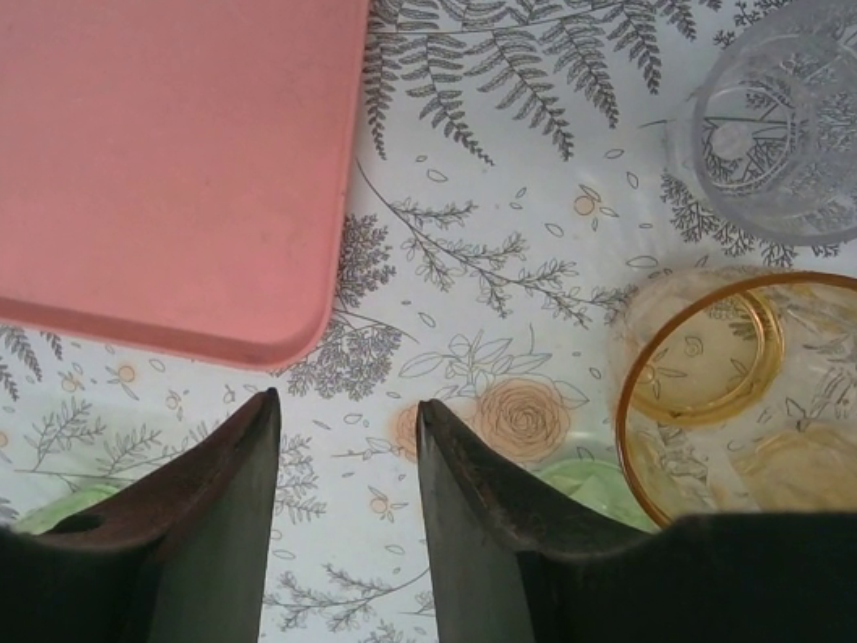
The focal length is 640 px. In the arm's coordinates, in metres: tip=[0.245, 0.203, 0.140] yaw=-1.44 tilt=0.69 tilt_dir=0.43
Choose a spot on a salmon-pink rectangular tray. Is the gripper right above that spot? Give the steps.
Salmon-pink rectangular tray: pixel (94, 136)
Spot straight below the gripper: (424, 313)
Gap right in the picture ≈ -0.147 m
Gap up in the picture ≈ 0.075 m
Picture right, in the arm's axes = (cos(yaw), sin(yaw)) = (cos(-1.44), sin(-1.44)) = (0.130, -0.991)
Picture up, in the arm's axes = (-sin(yaw), cos(yaw)) = (0.991, 0.130)
Move = gap right × picture right + gap up × picture up = -0.147 × (0.130, -0.991) + 0.075 × (0.991, 0.130) = (0.055, 0.155) m
Target = tip + move = (0.245, 0.203) + (0.055, 0.155) = (0.300, 0.358) m
Length of the move = √(0.055² + 0.155²) = 0.164 m
Lined up (within 0.02 m)? 0.164 ≥ 0.02, so no
